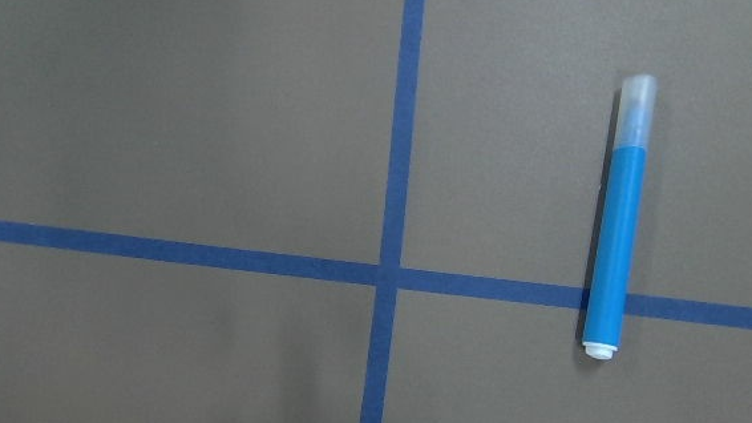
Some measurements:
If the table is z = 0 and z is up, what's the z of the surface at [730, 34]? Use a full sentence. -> The surface at [730, 34] is 0cm above the table.
